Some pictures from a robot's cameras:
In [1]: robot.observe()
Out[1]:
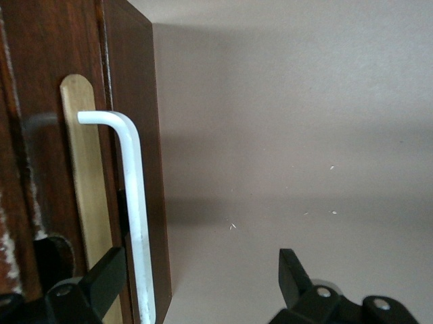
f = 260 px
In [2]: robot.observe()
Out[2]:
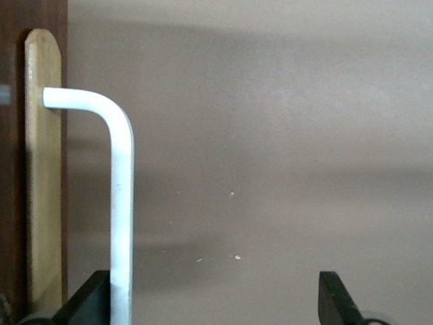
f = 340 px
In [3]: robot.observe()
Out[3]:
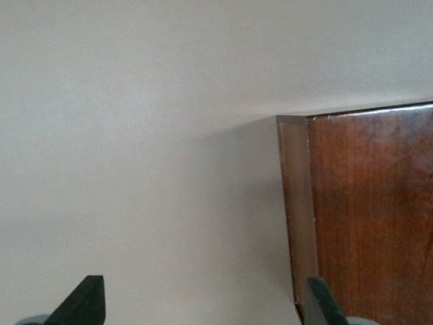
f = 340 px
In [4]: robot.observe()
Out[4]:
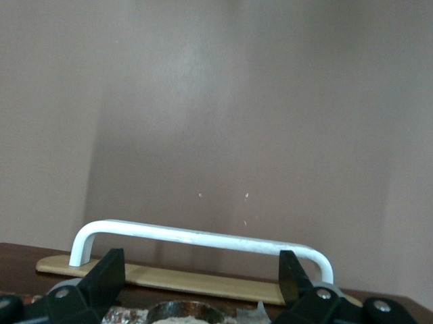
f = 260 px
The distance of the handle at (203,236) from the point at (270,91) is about 20.5 centimeters.
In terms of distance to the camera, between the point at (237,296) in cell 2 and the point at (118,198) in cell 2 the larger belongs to the point at (237,296) in cell 2.
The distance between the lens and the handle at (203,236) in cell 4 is 16.9 centimeters.
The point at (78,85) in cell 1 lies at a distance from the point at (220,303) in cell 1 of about 31.9 centimeters.
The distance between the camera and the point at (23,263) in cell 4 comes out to 18.2 centimeters.
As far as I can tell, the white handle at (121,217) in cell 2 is 13.0 centimeters from the camera.
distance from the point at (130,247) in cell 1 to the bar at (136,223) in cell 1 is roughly 6.7 centimeters
